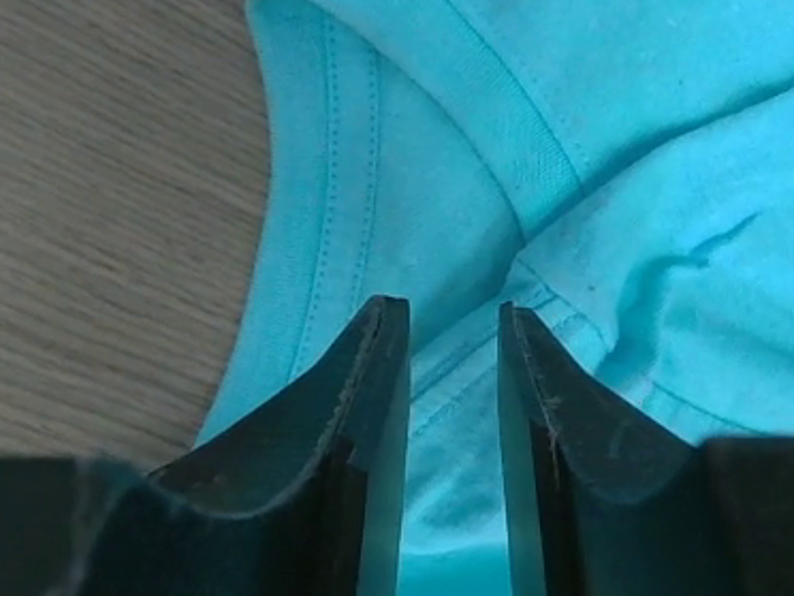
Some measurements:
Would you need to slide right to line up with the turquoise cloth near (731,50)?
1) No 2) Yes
2
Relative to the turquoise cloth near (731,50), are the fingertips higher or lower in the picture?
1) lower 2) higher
1
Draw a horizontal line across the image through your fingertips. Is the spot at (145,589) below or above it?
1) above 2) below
2
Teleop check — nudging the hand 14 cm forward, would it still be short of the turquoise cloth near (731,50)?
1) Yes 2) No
2
